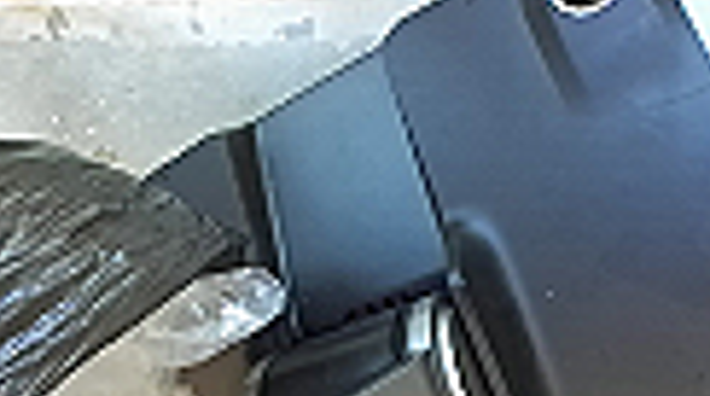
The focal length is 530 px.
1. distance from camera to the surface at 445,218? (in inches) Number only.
17.5
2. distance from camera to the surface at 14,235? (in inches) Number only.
10.3
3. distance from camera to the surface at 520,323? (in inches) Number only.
15.8
